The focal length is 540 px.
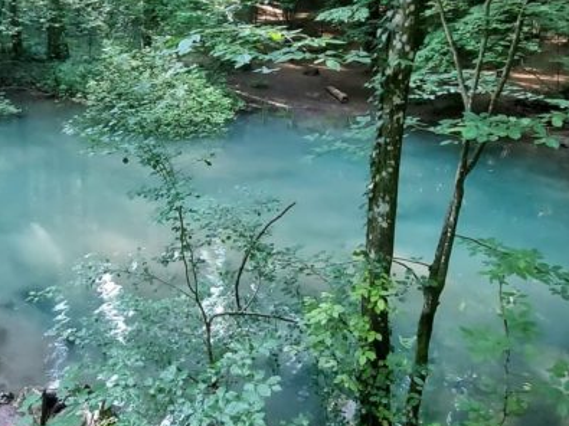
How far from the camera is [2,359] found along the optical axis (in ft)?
17.1

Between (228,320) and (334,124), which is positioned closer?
(228,320)

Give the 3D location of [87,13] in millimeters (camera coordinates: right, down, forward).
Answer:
(-5085, -5157, 12999)

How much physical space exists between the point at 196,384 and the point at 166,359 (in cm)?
115

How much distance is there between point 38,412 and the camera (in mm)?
3283

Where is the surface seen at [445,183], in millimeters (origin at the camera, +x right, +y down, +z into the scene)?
(2892, -601, 11109)

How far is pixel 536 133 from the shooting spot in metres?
2.81

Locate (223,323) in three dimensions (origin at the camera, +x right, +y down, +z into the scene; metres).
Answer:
(-0.55, 0.93, 4.72)

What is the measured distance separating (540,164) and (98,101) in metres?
10.4

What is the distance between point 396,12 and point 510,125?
103 centimetres

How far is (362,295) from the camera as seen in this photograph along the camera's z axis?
3.39 metres

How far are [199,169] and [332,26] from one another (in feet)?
35.5

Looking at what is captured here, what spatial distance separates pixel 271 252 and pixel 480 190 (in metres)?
7.40

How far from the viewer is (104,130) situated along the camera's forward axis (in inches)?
157

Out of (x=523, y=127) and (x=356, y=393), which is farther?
(x=356, y=393)

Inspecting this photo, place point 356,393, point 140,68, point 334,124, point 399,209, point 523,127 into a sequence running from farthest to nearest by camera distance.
point 334,124
point 399,209
point 140,68
point 356,393
point 523,127

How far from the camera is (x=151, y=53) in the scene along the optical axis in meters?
4.79

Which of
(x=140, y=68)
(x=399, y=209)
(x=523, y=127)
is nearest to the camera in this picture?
(x=523, y=127)

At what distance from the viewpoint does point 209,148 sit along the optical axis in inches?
425

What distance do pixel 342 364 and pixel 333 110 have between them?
11.8 meters

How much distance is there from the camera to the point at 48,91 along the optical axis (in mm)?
14497

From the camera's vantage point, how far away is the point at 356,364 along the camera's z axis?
3650 mm

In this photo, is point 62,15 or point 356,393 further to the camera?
point 62,15
